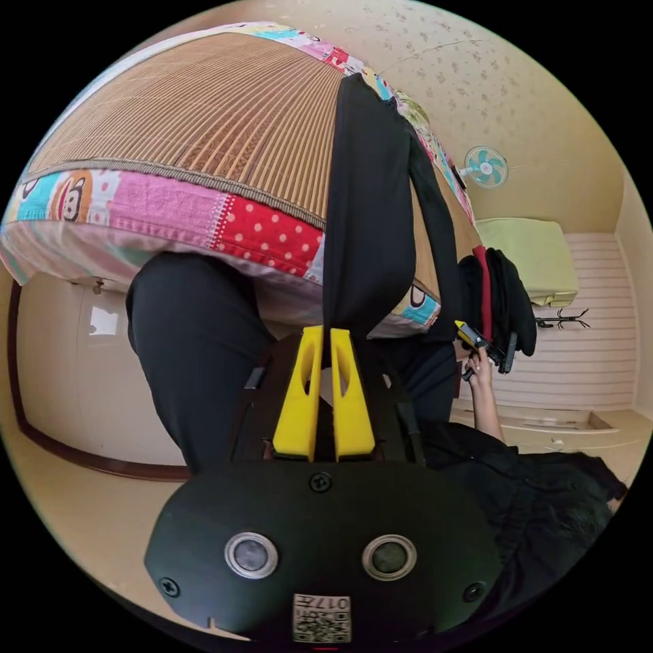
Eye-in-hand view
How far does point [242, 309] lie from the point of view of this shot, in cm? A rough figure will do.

17

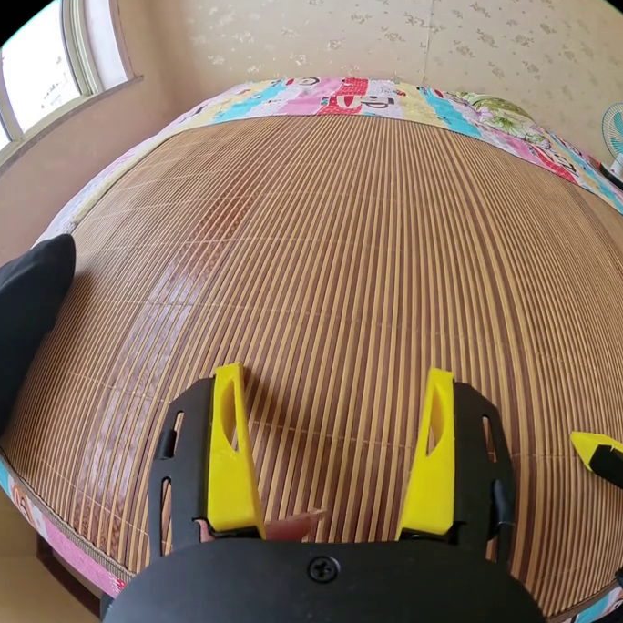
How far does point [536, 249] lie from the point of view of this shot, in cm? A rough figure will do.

23

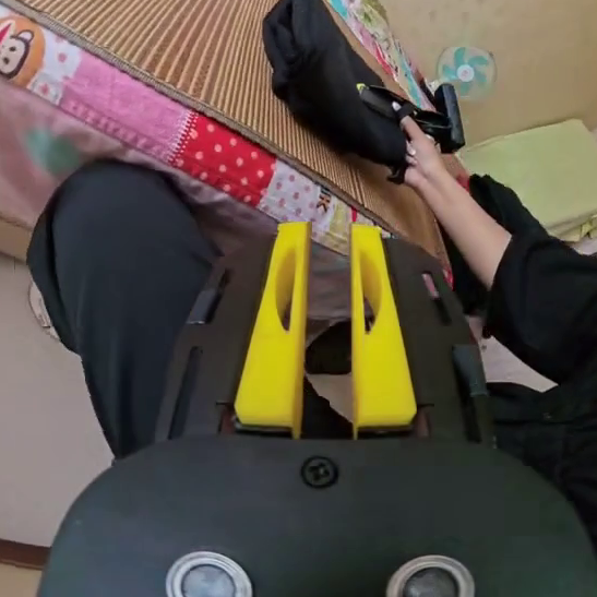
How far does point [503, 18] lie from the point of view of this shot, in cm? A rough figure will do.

93

